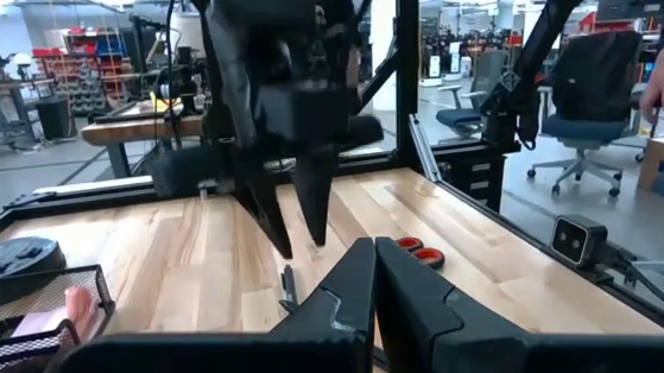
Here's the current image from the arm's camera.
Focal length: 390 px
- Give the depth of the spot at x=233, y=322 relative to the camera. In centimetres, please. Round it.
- 38cm
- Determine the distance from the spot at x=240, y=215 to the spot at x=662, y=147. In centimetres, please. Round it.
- 332cm
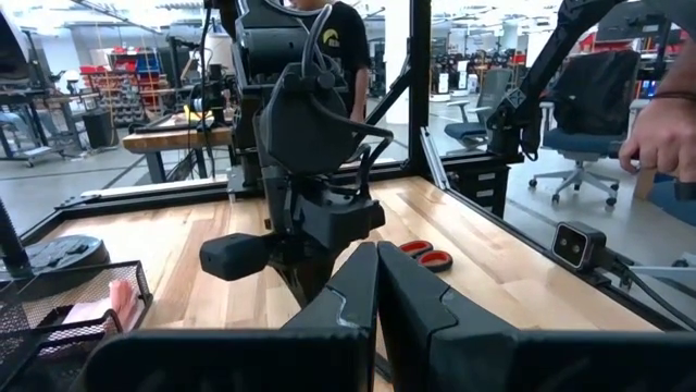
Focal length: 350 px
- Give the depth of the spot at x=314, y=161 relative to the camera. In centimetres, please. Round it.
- 24cm
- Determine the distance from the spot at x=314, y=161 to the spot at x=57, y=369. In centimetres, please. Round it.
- 30cm
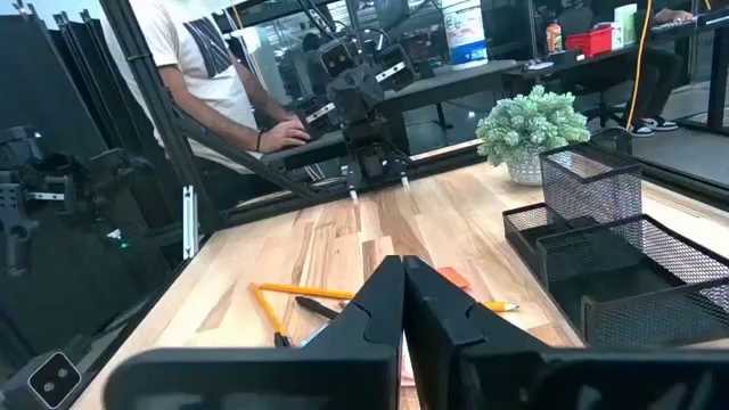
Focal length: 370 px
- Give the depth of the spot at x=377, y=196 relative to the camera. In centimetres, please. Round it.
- 74cm
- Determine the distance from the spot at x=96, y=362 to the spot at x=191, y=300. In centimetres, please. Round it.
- 13cm
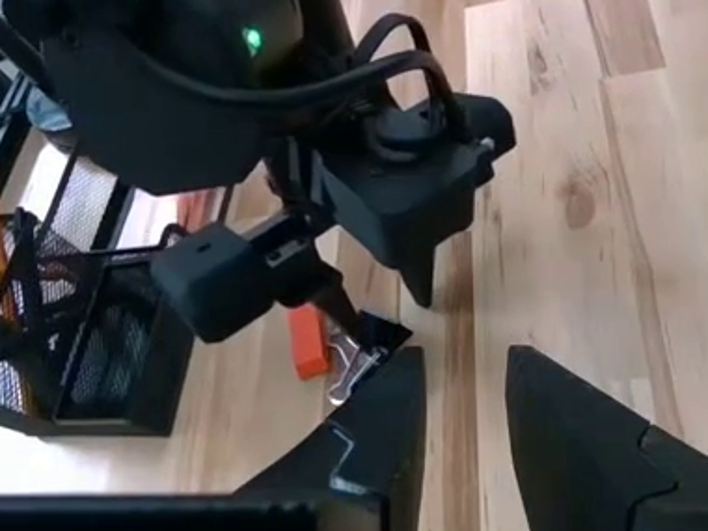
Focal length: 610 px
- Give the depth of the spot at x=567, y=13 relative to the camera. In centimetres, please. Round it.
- 43cm
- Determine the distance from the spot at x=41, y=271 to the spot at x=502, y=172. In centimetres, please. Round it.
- 28cm
